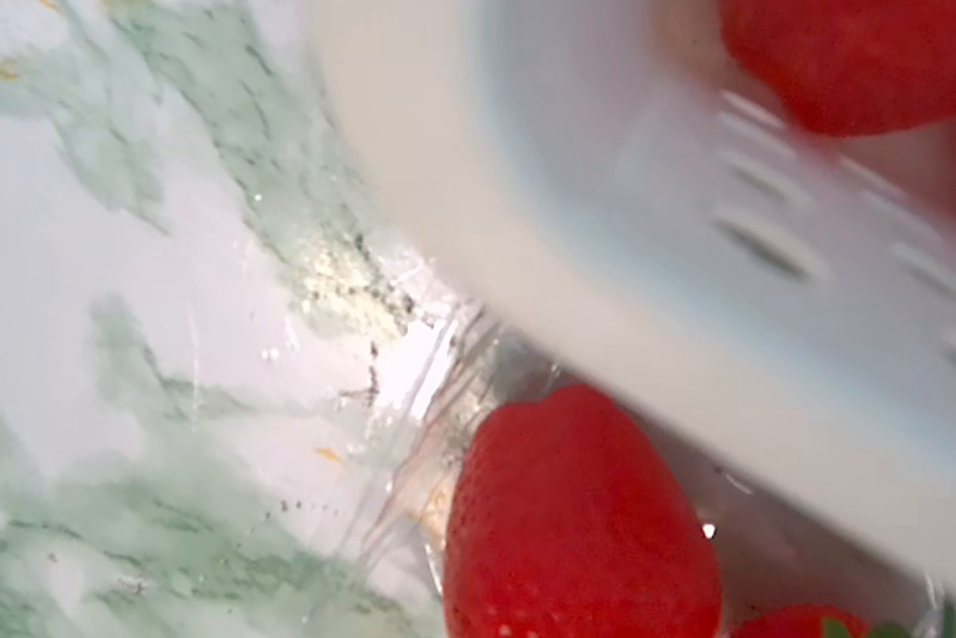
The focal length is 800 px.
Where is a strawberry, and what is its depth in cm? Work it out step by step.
Pixel: (583, 591)
Edge pixels: (445, 609), (681, 493)
Size in pixels = √((681 - 445)² + (609 - 493)²) = 263 px
Physical size ≈ 3.8 cm
Distance = focal length · physical size / size in pixels = 800 · 3.8 / 263 = 11.6 cm
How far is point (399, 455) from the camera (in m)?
0.143
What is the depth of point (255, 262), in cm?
14.0
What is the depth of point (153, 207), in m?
0.143
